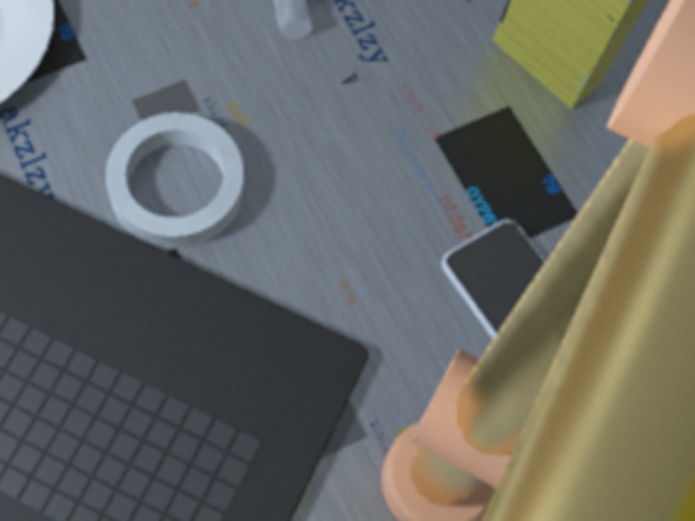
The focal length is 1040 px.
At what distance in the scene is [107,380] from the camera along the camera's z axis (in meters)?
0.733

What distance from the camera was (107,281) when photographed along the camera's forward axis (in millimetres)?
762

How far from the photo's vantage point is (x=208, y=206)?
77.9 centimetres

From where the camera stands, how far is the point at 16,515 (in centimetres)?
69.4

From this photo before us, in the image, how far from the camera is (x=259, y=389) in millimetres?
741
